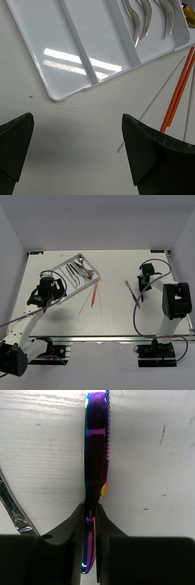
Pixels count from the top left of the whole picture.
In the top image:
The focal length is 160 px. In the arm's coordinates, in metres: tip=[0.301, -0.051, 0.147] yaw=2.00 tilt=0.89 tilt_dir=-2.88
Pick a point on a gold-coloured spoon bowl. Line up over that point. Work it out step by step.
Gold-coloured spoon bowl: pixel (191, 16)
Going straight down, the gripper lands at: (64, 107)
Error right in the image: about 0.226 m
Error up in the image: about 0.167 m
Image right, in the arm's axes = (cos(yaw), sin(yaw)) = (cos(2.00), sin(2.00)) = (-0.416, 0.909)
Image up, in the arm's axes = (-sin(yaw), cos(yaw)) = (-0.909, -0.416)
Move = error right * image right + error up * image up = 0.226 * (-0.416, 0.909) + 0.167 * (-0.909, -0.416) = (-0.246, 0.136) m
Target = tip + move = (0.301, -0.051) + (-0.246, 0.136) = (0.055, 0.085) m
Length of the move = sqrt((-0.246)^2 + 0.136^2) = 0.281 m
Lined up before the move (within 0.02 m)? 0.281 >= 0.02, so no
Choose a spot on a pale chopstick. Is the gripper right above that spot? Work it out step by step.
Pale chopstick: pixel (159, 91)
Going straight down, the gripper lands at: (64, 107)
Error right in the image: about 0.184 m
Error up in the image: about 0.030 m
Image right, in the arm's axes = (cos(yaw), sin(yaw)) = (cos(2.00), sin(2.00)) = (-0.416, 0.909)
Image up, in the arm's axes = (-sin(yaw), cos(yaw)) = (-0.909, -0.416)
Move = error right * image right + error up * image up = 0.184 * (-0.416, 0.909) + 0.030 * (-0.909, -0.416) = (-0.104, 0.155) m
Target = tip + move = (0.301, -0.051) + (-0.104, 0.155) = (0.197, 0.104) m
Length of the move = sqrt((-0.104)^2 + 0.155^2) = 0.187 m
Lined up (within 0.02 m)? 0.187 >= 0.02, so no
